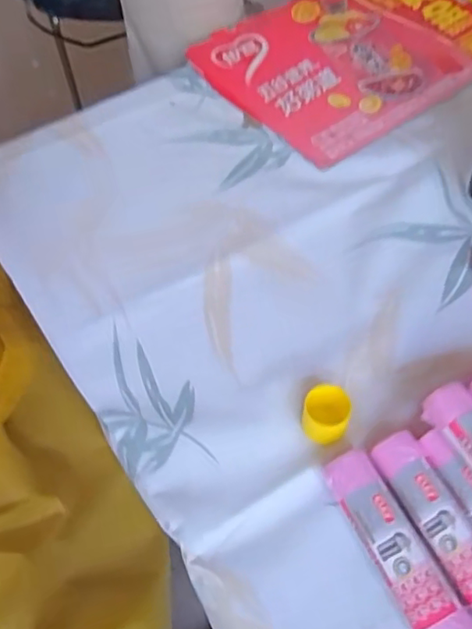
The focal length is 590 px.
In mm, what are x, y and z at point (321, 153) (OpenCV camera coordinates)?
(73, -136, 510)

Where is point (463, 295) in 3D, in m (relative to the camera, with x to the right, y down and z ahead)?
(0.169, -0.013, 0.432)

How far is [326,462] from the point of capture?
14.19 inches

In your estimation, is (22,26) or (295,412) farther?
(22,26)

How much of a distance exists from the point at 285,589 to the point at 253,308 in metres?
0.196

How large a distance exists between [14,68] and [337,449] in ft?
4.302

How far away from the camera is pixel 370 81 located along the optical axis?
559mm

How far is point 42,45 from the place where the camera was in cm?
140.2

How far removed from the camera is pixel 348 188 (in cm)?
49.7

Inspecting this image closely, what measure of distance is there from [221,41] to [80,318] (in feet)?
1.063

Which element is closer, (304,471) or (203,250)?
(304,471)

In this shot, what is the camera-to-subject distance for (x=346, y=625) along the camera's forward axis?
311 millimetres

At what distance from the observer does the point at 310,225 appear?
0.479m

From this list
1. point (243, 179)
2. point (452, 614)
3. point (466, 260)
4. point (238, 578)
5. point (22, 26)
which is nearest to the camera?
point (452, 614)

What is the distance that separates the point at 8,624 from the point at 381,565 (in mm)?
249

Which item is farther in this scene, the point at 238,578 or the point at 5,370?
the point at 5,370

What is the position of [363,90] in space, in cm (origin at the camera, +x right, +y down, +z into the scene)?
(11.8, -20.4, 55.1)

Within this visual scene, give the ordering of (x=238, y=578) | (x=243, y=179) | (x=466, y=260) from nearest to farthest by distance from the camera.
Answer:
(x=238, y=578)
(x=466, y=260)
(x=243, y=179)

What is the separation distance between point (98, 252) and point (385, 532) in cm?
29.3

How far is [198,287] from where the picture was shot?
0.445 meters

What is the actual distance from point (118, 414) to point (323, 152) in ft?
0.929

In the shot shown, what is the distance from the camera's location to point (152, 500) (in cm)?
35.5

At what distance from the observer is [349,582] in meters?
0.324
